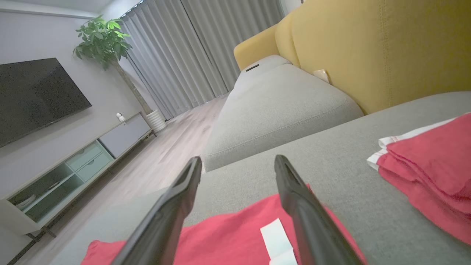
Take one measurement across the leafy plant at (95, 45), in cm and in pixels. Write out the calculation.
Physical size ≈ 80.3 cm
Opposite edges: (77, 56), (122, 31)
Size in pixels = sqrt((122 - 77)^2 + (56 - 31)^2) = 51 px
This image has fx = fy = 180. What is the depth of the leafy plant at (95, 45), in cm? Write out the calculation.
Distance from the camera = focal length * physical size / size in pixels = 180 * 80.3 / 51 = 283.4 cm
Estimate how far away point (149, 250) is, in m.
0.056
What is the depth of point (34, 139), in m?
1.833
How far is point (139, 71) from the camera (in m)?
3.774
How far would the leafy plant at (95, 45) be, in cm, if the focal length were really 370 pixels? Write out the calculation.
Distance from the camera = focal length * physical size / size in pixels = 370 * 80.3 / 51 = 582.6 cm
